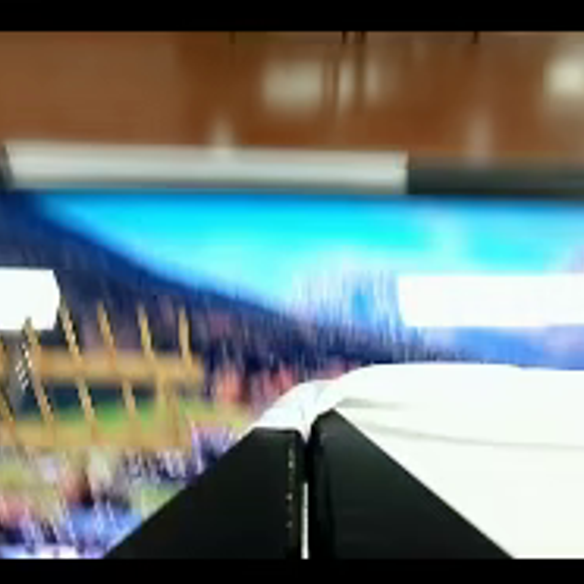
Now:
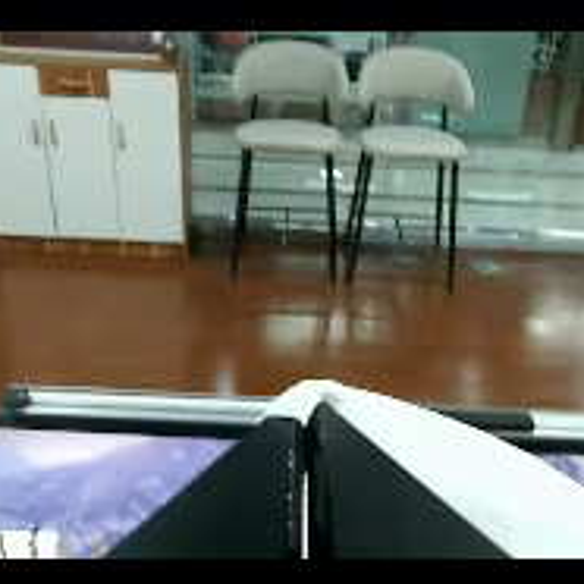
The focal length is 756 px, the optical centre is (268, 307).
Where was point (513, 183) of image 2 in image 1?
out of view
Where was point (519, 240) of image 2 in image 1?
out of view
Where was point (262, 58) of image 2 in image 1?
out of view
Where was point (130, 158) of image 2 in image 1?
out of view
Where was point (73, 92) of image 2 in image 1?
out of view
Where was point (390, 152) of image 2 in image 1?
out of view
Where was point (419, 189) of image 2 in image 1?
out of view
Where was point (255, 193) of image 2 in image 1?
out of view
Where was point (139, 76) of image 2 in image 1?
out of view
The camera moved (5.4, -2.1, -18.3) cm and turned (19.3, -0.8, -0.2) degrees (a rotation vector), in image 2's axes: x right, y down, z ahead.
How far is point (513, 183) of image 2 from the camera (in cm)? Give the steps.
Match in image 1: out of view, so can't triangulate
Depth ≈ 314.6 cm
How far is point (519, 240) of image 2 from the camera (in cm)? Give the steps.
Match in image 1: out of view, so can't triangulate
Depth ≈ 313.4 cm
